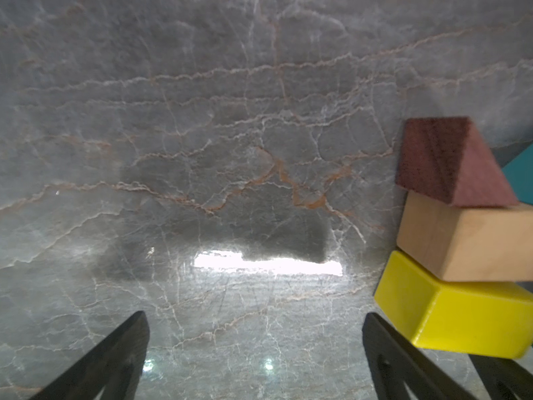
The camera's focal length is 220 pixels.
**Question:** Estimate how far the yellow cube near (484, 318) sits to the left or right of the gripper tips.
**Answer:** Right by 10 cm

